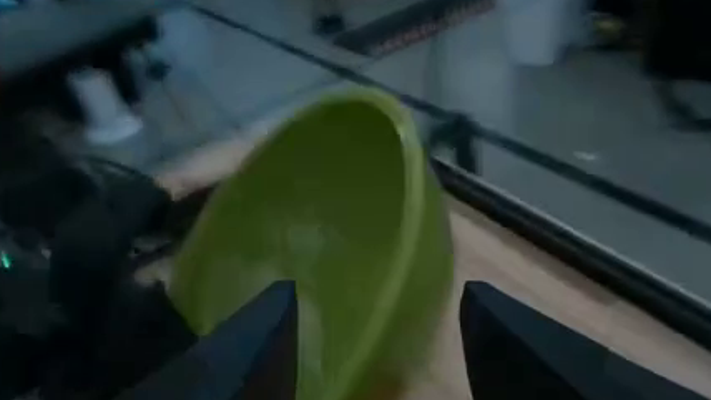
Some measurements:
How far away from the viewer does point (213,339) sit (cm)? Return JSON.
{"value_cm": 7.6}
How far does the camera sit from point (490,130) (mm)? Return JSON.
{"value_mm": 2299}
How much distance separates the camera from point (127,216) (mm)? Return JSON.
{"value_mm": 224}
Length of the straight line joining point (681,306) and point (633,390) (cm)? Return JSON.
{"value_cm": 40.3}
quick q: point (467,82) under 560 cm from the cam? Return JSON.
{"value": true}
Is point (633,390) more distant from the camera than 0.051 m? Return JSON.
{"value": true}
